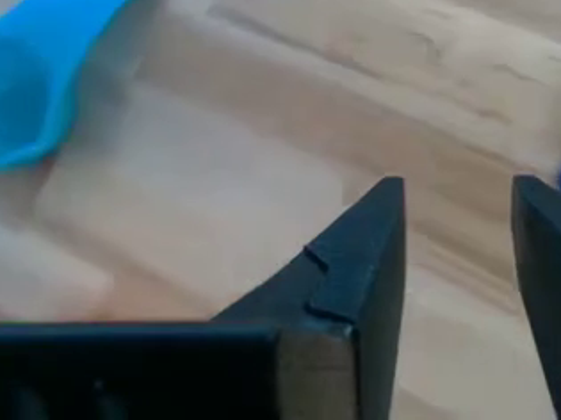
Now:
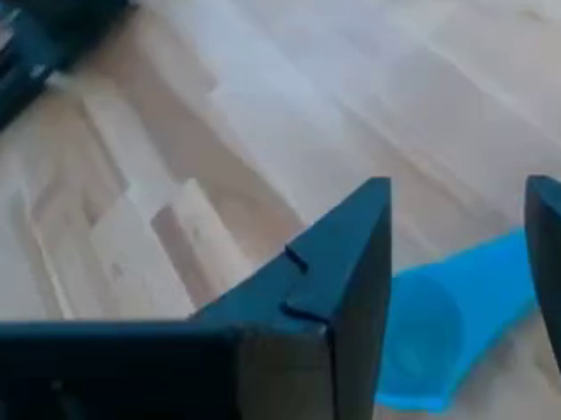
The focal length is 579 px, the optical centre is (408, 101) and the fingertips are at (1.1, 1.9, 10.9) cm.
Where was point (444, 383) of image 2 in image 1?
[39, 131]
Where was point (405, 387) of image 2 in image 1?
out of view
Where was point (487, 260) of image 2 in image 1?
out of view
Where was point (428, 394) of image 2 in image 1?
[21, 146]
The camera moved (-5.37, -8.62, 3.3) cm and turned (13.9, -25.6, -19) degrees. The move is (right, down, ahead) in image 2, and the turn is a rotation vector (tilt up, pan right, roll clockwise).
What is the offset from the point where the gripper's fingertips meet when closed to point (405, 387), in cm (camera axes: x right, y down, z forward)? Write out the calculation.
In image 1: out of view, so can't triangulate
Estimated depth ~ 27.3 cm
Right of the camera = (x - centre x) * depth / focal length = (405 - 408) * 27.3 / 579 = -0.1 cm
Down from the camera = (y - centre y) * depth / focal length = (387 - 101) * 27.3 / 579 = 13.5 cm
From the fingertips = (right, down, depth) - fingertips = (-0.1, 13.5, 27.3) - (1.1, 1.9, 10.9) = (-1.2, 11.6, 16.4) cm
Would the fingertips close on that exact spot? no
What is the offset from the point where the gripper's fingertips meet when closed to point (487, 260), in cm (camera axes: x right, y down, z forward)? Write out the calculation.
In image 1: out of view, so can't triangulate
Estimated depth ~ 28.0 cm
Right of the camera = (x - centre x) * depth / focal length = (487 - 408) * 28.0 / 579 = 3.8 cm
Down from the camera = (y - centre y) * depth / focal length = (260 - 101) * 28.0 / 579 = 7.7 cm
From the fingertips = (right, down, depth) - fingertips = (3.8, 7.7, 28.0) - (1.1, 1.9, 10.9) = (2.7, 5.8, 17.1) cm
Would the fingertips close on that exact spot? no
